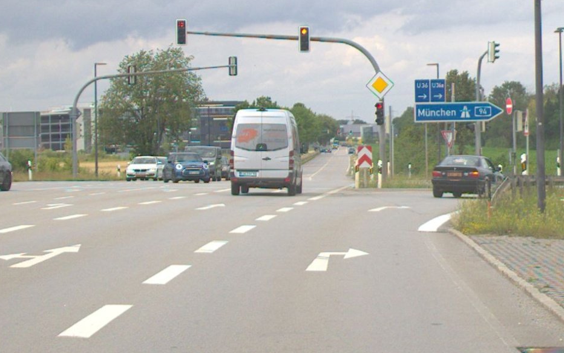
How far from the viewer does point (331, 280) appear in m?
24.0

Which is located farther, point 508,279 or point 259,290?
point 508,279

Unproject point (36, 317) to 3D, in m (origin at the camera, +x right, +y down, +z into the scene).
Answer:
(-2.20, 1.26, 18.76)

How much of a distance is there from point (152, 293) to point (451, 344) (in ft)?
19.0

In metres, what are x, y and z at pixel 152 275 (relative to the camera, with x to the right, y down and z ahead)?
(-1.55, 1.17, 24.83)

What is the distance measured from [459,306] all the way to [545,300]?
2.87 feet

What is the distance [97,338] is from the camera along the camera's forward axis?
1673 centimetres

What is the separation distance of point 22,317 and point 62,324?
2.69 ft

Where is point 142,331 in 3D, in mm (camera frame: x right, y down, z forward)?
(-1167, 1289, 17434)

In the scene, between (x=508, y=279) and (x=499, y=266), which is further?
(x=499, y=266)

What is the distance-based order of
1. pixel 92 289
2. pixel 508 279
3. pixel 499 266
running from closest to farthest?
1. pixel 92 289
2. pixel 508 279
3. pixel 499 266

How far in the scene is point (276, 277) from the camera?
24914 millimetres

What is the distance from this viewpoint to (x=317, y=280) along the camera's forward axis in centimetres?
2398

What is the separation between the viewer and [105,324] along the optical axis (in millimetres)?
18092

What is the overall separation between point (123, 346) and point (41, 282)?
7343 mm

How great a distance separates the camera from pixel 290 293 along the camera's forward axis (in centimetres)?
2186

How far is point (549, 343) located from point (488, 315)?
2626 millimetres

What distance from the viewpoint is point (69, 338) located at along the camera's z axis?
654 inches

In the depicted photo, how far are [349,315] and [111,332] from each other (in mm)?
2726

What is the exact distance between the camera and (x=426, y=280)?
79.2ft

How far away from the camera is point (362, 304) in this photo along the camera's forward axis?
20443 mm

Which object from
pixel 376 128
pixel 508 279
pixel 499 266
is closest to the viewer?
pixel 508 279
